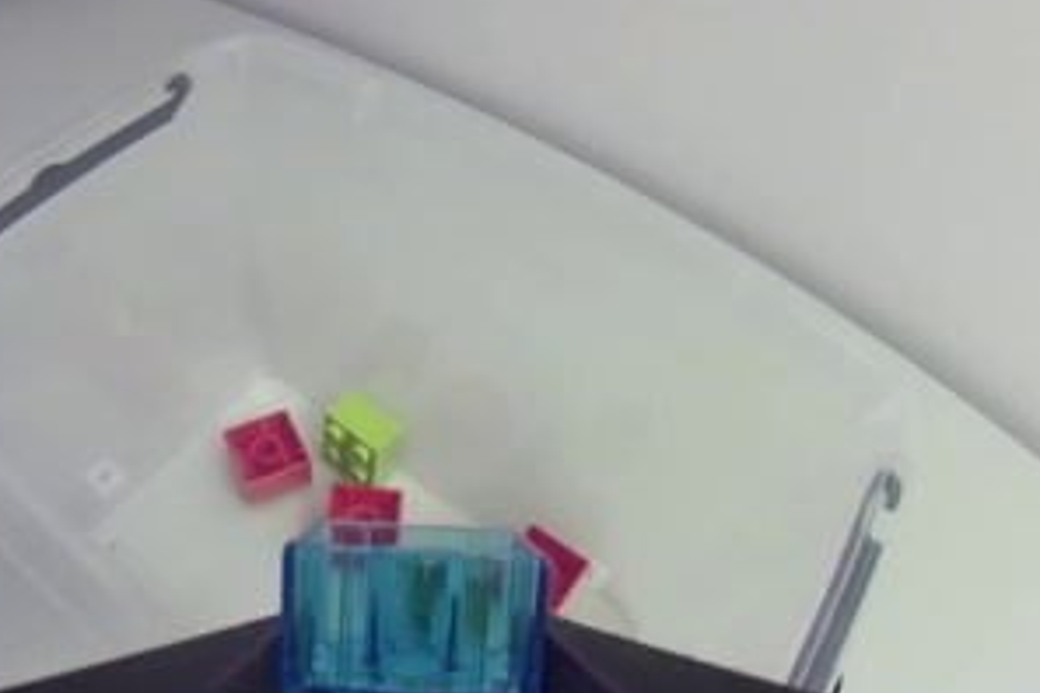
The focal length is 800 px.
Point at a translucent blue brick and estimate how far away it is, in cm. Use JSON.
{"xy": [418, 607], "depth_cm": 9.3}
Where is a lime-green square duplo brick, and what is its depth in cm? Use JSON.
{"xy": [362, 432], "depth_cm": 35.1}
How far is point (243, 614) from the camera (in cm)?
33.5
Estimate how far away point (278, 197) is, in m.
0.323
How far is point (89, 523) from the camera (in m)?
0.352
